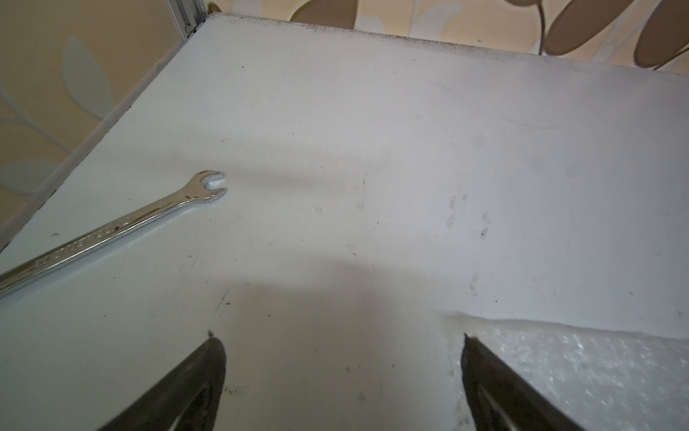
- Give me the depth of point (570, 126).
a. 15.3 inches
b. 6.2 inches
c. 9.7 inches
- c
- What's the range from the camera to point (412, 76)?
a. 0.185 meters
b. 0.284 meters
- b
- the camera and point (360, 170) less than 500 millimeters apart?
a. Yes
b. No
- a
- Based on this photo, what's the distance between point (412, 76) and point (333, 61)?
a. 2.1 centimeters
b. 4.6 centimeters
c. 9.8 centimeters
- c
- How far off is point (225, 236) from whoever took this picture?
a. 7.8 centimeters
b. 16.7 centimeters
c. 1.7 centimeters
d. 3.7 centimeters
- b
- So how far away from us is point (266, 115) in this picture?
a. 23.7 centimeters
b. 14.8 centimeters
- a
